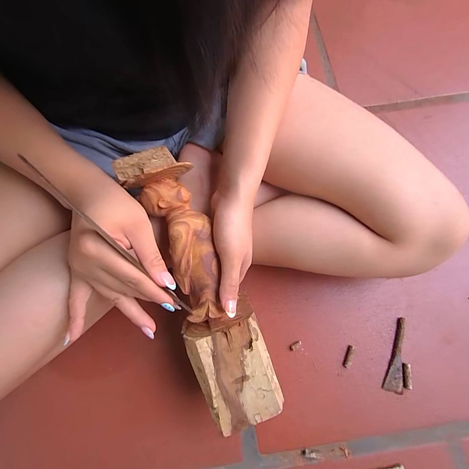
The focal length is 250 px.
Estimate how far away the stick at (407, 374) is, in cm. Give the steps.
Edges: (406, 363), (408, 390)
Real size ≈ 3.8 cm
Size in the image = √((408 − 406)² + (390 − 363)²) = 27 px
Depth = focal length × real size ÷ size in the image = 250 × 3.8 ÷ 27 = 35.2 cm
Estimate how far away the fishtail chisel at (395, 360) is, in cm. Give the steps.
Edges: (399, 317), (398, 394)
Real size ≈ 10.9 cm
Size in the image = √((399 − 398)² + (394 − 317)²) = 77 px
Depth = focal length × real size ÷ size in the image = 250 × 10.9 ÷ 77 = 35.4 cm
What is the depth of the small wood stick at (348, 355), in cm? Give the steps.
Edges: (351, 344), (345, 368)
Real size ≈ 3.4 cm
Size in the image = √((351 − 345)² + (368 − 344)²) = 25 px
Depth = focal length × real size ÷ size in the image = 250 × 3.4 ÷ 25 = 34.0 cm
